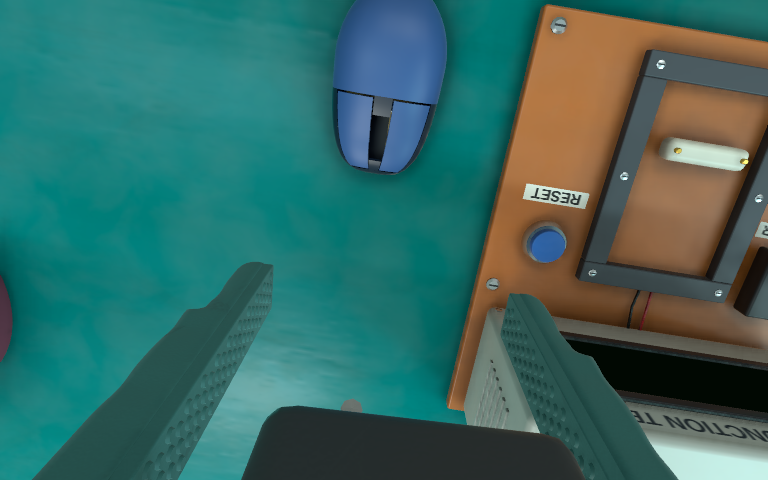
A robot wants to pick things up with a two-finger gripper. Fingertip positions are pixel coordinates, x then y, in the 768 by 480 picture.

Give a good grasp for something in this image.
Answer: [[686, 181], [709, 122]]

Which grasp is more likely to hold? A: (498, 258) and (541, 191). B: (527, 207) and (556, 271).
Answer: B

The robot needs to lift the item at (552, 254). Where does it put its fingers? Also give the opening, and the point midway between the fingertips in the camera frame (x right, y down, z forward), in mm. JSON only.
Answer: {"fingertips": [[511, 264], [574, 214]], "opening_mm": 50, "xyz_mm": [101, 0, 306]}

